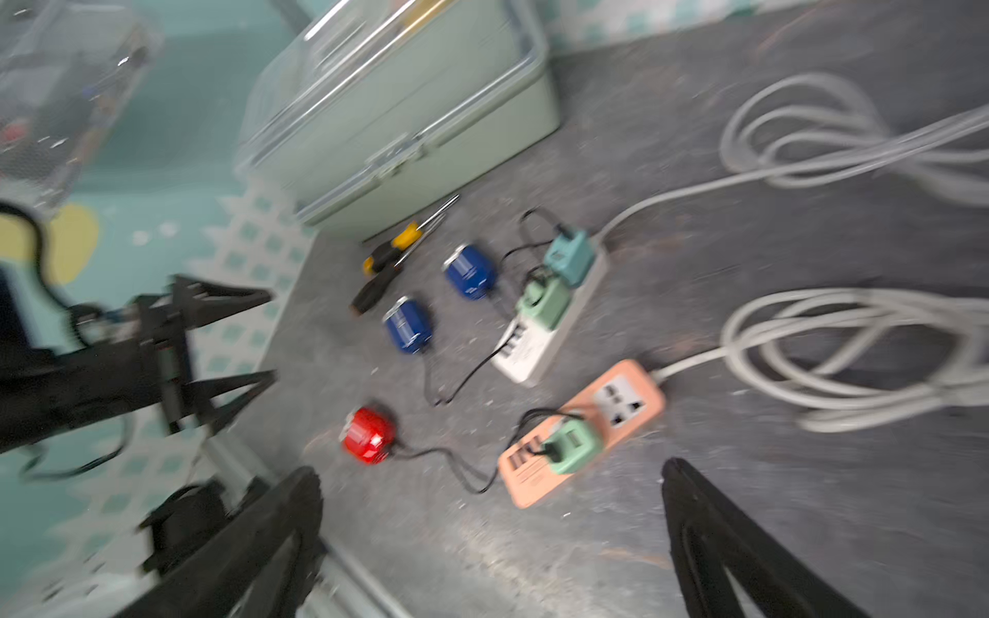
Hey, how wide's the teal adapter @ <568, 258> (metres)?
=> 0.046 meters
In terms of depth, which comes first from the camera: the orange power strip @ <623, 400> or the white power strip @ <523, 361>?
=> the orange power strip
